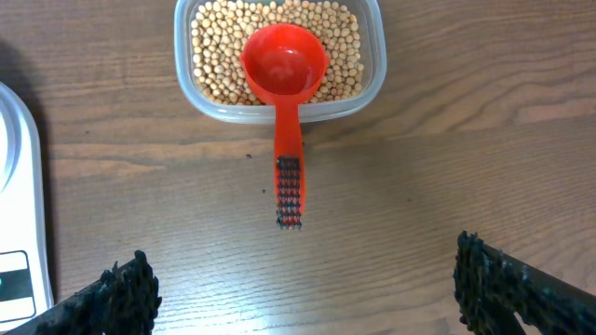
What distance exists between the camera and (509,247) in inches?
12.19

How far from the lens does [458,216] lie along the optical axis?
1.009 ft

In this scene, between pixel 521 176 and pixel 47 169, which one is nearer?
pixel 47 169

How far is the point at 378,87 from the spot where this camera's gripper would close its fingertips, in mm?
183

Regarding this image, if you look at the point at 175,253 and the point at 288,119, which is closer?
the point at 288,119

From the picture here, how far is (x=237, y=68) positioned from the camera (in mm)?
242

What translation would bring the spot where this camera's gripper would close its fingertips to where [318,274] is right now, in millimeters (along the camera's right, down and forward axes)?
(23, 68, 190)

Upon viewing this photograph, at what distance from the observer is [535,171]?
0.323m

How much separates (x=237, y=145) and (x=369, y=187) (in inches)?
5.30

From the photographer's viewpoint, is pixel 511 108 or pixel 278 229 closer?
pixel 278 229

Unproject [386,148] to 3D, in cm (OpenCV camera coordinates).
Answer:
(9.3, -1.8, 30.6)

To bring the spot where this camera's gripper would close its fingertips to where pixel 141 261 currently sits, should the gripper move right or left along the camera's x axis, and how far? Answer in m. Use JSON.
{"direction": "left", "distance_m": 0.047}

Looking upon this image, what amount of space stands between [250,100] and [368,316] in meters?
0.227

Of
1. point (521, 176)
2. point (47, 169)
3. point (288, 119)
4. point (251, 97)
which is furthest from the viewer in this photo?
point (521, 176)

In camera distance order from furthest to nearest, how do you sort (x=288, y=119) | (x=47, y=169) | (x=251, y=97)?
(x=47, y=169), (x=251, y=97), (x=288, y=119)

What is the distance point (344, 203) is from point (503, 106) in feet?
0.688

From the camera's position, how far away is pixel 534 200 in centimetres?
31.9

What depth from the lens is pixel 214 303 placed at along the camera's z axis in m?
0.271

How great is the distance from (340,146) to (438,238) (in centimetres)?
13.5

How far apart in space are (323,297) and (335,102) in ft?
0.590

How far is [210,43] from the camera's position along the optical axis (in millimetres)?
238

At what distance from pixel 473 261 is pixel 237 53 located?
0.221m

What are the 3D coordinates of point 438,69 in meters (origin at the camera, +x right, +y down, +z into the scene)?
(0.154, -0.104, 0.323)

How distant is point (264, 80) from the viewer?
9.09 inches

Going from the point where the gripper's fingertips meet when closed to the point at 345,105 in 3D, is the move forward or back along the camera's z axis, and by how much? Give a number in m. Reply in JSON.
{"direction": "forward", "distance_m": 0.134}

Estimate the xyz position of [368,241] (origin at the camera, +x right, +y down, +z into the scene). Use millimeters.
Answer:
(71, 74, 294)

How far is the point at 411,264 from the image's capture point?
11.65 inches
